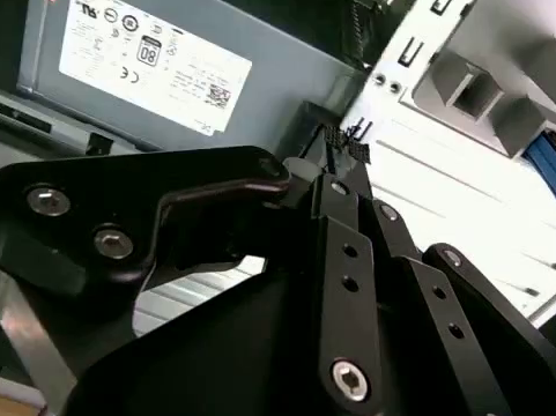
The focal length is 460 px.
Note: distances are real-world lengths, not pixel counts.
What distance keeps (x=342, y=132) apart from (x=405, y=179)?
0.817 feet

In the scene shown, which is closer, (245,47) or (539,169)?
(245,47)

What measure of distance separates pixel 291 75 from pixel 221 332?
5.69 inches

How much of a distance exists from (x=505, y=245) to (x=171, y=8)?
37.8cm

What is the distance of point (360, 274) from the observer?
0.287 feet

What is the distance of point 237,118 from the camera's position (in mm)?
209

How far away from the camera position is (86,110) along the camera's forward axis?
0.704 ft

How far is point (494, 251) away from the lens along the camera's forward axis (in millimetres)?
435

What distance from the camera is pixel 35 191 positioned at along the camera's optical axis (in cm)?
7.5

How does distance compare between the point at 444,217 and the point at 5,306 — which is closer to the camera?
the point at 5,306

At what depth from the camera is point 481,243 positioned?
0.43 m

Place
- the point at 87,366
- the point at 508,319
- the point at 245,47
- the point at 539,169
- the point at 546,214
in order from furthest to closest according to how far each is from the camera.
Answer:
1. the point at 546,214
2. the point at 539,169
3. the point at 245,47
4. the point at 508,319
5. the point at 87,366

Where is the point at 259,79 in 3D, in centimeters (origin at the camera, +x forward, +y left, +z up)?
(19.7, 0.8, 5.6)

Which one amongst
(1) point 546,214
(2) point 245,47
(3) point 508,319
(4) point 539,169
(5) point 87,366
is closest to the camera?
(5) point 87,366

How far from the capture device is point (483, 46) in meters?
0.32

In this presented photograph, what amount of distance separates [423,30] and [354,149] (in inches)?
2.08

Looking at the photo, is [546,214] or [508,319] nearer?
[508,319]

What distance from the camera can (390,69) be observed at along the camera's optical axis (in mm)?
174

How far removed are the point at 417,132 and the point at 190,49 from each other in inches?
9.25

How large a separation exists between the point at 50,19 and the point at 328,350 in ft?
0.62

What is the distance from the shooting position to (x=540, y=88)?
11.87 inches

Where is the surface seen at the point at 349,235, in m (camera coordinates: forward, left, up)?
(0.098, -0.016, -0.006)

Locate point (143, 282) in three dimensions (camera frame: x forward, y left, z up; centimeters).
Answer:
(7.3, 2.1, -1.2)
